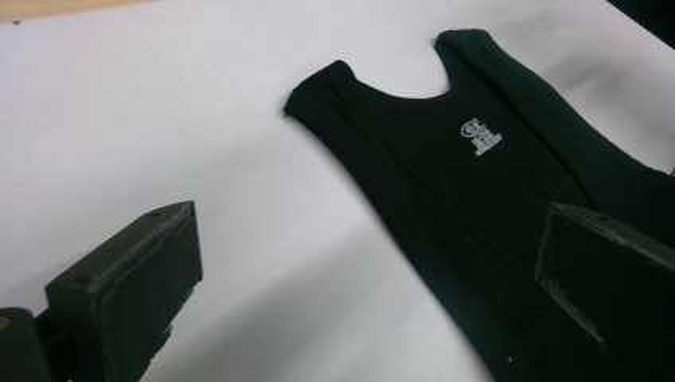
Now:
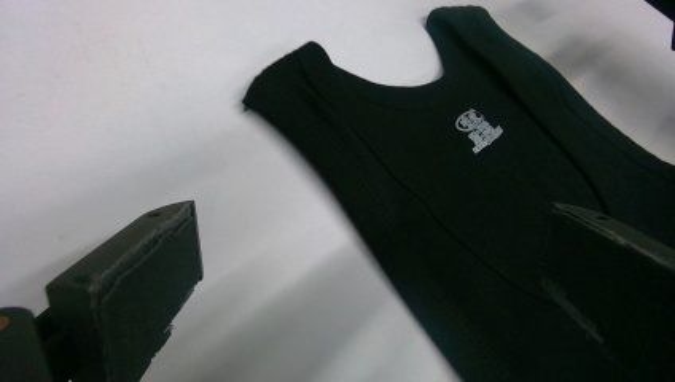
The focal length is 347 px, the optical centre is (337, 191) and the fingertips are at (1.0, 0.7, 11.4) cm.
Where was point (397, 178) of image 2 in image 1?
[412, 174]
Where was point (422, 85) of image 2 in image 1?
[432, 97]
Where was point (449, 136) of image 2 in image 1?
[455, 141]
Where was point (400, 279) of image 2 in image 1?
[415, 255]
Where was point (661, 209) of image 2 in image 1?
[643, 207]
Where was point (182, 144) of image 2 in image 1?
[236, 142]
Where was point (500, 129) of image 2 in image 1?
[500, 136]
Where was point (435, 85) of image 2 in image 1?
[443, 97]
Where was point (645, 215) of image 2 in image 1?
[628, 212]
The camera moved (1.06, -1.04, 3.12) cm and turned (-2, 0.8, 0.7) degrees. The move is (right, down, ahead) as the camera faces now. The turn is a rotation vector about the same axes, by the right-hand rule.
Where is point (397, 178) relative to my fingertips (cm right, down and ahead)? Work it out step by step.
Same point in image 1: (412, 174)
Lens distortion: small
Without the rotation = (412, 174) rotated by (2, -0.8, -0.7) degrees = (407, 161)
Parallax in y = 161 − 178 = -17 px
Pixels from centre = 161 − 191 = -30 px
Depth = (focal length × move down − pixels from centre × move ahead) ÷ parallax = (347 × (-1.04) − (-30) × 3.12) ÷ (-17) = (-360.88 − (-93.6)) ÷ (-17) = -267.28 ÷ (-17) = 15.7 cm
Right of the camera = (x − centre x) × depth ÷ focal length = (397 − 337) × 15.7 ÷ 347 = 2.7 cm
Down from the camera = (y − centre y) × depth ÷ focal length = (178 − 191) × 15.7 ÷ 347 = -0.6 cm
Offset = (right, down, depth) − fingertips = (2.7, -0.6, 15.7) − (1.0, 0.7, 11.4) = (1.7, -1.3, 4.3) cm
If I closed now, would that point be between the fingertips? no
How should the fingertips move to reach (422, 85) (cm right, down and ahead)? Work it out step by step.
Same point in image 1: (432, 97)
Lens distortion: small
Without the rotation = (432, 97) rotated by (2, -0.8, -0.7) degrees = (427, 83)
Parallax in x = 427 − 422 = 5 px, too small to triangulate
Depth by eye ≈ 20.2 cm
Right of the camera = (x − centre x) × depth ÷ focal length = (422 − 337) × 20.2 ÷ 347 = 4.9 cm
Down from the camera = (y − centre y) × depth ÷ focal length = (85 − 191) × 20.2 ÷ 347 = -6.2 cm
Offset = (right, down, depth) − fingertips = (4.9, -6.2, 20.2) − (1.0, 0.7, 11.4) = (3.9, -6.9, 8.8) cm
If I closed now, would that point be between the fingertips? no
